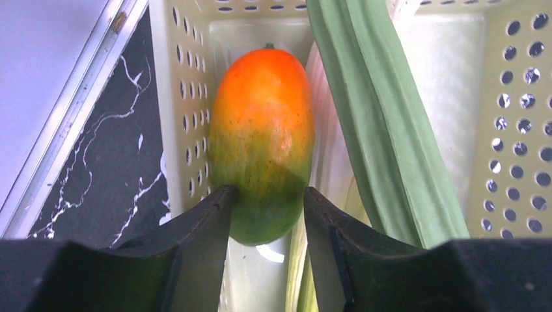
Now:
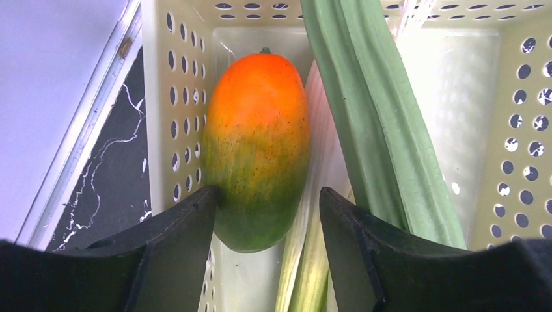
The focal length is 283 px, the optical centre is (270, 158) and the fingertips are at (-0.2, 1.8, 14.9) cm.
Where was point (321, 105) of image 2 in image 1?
[322, 91]
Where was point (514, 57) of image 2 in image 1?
[500, 39]
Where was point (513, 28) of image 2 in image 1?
[498, 12]
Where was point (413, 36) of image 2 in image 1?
[408, 22]
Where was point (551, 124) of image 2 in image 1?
[536, 102]
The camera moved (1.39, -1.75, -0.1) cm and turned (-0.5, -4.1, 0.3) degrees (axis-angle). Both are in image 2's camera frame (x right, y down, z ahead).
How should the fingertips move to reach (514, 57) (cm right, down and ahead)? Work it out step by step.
Match in image 1: (500, 39)
Lens distortion: small
Without the rotation = (500, 39) rotated by (0.5, 4.1, -0.3) degrees = (536, 27)
Parallax in y = 27 - 57 = -30 px
Pixels from centre = 27 - 158 = -131 px
Depth = (focal length * move down - pixels from centre * move ahead) / parallax = (283 * (-1.75) - (-131) * (-0.1)) / (-30) = (-495.25 - 13.1) / (-30) = -508.35 / (-30) = 16.9 cm
Right of the camera ≈ 14.8 cm
Down from the camera ≈ -6.2 cm
From the fingertips = (right, down, depth) - fingertips = (14.8, -6.2, 16.9) - (-0.2, 1.8, 14.9) = (15.0, -8.0, 2.0) cm
Between the fingers? no
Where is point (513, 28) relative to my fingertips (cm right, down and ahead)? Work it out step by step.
Match in image 1: (498, 12)
Lens distortion: small
Without the rotation = (498, 12) rotated by (0.5, 4.1, -0.3) degrees = (534, -2)
Parallax in y = -2 - 28 = -30 px
Pixels from centre = -2 - 158 = -160 px
Depth = (focal length * move down - pixels from centre * move ahead) / parallax = (283 * (-1.75) - (-160) * (-0.1)) / (-30) = (-495.25 - 16) / (-30) = -511.25 / (-30) = 17.0 cm
Right of the camera ≈ 14.8 cm
Down from the camera ≈ -8.0 cm
From the fingertips = (right, down, depth) - fingertips = (14.8, -8.0, 17.0) - (-0.2, 1.8, 14.9) = (15.0, -9.8, 2.1) cm
Between the fingers? no
